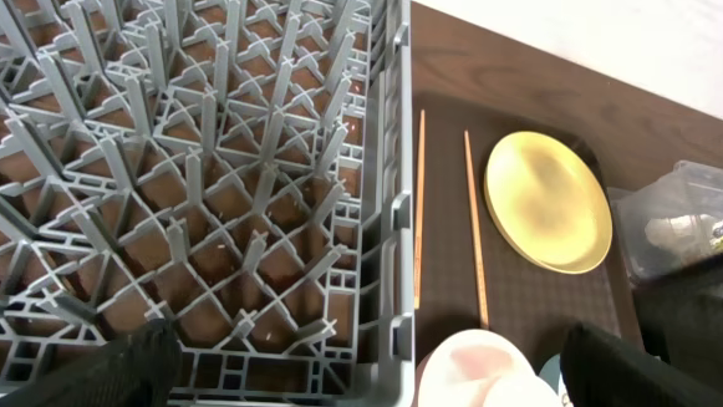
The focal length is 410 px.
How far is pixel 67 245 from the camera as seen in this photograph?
298 millimetres

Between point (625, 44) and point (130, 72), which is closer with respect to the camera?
point (130, 72)

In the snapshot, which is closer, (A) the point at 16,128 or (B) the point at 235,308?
(A) the point at 16,128

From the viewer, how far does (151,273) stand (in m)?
0.310

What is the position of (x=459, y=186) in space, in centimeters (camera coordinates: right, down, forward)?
(11.4, -2.0, 46.6)

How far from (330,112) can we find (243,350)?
0.760ft

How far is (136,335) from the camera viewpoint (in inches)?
3.41

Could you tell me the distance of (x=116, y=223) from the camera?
0.319 meters

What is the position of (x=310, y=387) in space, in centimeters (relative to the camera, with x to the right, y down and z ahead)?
(-4.0, 14.5, 31.9)

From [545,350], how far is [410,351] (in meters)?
0.225

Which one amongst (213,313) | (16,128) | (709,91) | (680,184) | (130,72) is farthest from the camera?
(709,91)

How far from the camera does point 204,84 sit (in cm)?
39.4

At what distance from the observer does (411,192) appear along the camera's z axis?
32.0 centimetres

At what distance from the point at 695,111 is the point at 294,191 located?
2.552ft

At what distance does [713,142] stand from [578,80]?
0.998 feet

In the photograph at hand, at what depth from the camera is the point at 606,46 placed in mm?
623

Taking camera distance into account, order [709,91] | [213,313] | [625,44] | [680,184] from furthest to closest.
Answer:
1. [709,91]
2. [625,44]
3. [680,184]
4. [213,313]

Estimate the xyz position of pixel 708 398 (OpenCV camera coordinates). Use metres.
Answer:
(0.052, 0.029, 0.060)

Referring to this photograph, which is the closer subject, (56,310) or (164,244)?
(56,310)

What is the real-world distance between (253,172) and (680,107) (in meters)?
0.770

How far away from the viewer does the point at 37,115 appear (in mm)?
330

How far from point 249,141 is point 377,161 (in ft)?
0.406

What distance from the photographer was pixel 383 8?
467 millimetres
